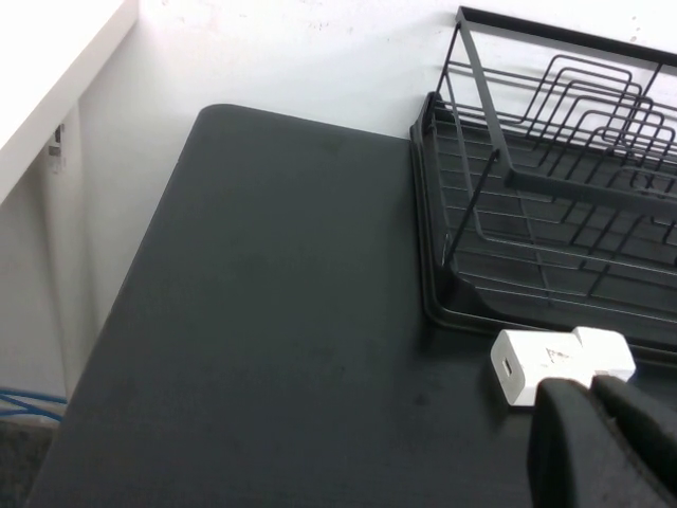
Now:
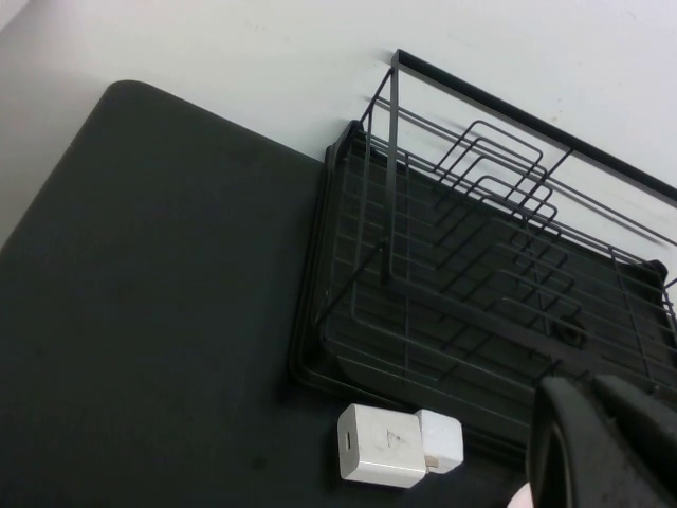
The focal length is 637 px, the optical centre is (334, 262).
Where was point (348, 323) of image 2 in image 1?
[475, 264]
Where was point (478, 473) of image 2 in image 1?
[658, 389]
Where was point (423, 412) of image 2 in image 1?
[579, 329]
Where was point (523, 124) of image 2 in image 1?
[603, 50]
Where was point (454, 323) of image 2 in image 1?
[584, 253]
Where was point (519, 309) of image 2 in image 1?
[649, 233]
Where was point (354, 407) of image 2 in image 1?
[506, 333]
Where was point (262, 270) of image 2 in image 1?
[377, 236]
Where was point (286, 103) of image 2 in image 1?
[360, 93]
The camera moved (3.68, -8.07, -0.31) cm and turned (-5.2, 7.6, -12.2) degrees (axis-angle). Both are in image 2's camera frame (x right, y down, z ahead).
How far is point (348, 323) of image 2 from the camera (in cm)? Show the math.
In image 1: (475, 264)
Lens distortion: small
With the camera's turn undone = (475, 264) rotated by (5.2, -7.6, 12.2) degrees = (392, 227)
Parallax in y = 227 − 323 = -96 px
Pixels from centre = 227 − 262 = -35 px
Depth = (focal length × move down − pixels from centre × move ahead) ÷ parallax = (637 × (-8.07) − (-35) × (-0.31)) ÷ (-96) = (-5140.59 − 10.85) ÷ (-96) = -5151.44 ÷ (-96) = 53.7 cm
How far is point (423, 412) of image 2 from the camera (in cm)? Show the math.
In image 1: (579, 329)
Lens distortion: small
With the camera's turn undone = (579, 329) rotated by (5.2, -7.6, 12.2) degrees = (473, 309)
Parallax in y = 309 − 412 = -103 px
Pixels from centre = 309 − 262 = 47 px
Depth = (focal length × move down − pixels from centre × move ahead) ÷ parallax = (637 × (-8.07) − 47 × (-0.31)) ÷ (-103) = (-5140.59 − (-14.57)) ÷ (-103) = -5126.02 ÷ (-103) = 49.8 cm
